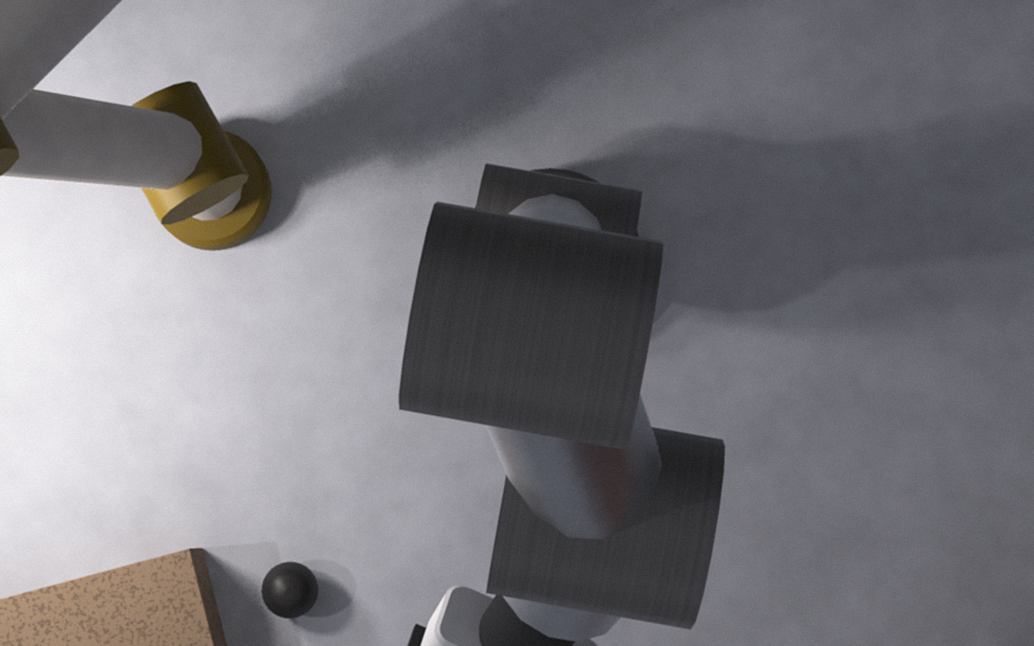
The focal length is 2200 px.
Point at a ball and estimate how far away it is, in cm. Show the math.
Location: (290, 589)
Edges: (290, 562), (290, 618)
Size in the image = 618 - 562 = 56 px
Actual size ≈ 4.1 cm
Depth = focal length * actual size / size in the image = 2200 * 4.1 / 56 = 161.1 cm
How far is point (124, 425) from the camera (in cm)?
168.8
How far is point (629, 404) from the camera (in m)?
1.06
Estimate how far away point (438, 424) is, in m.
1.69
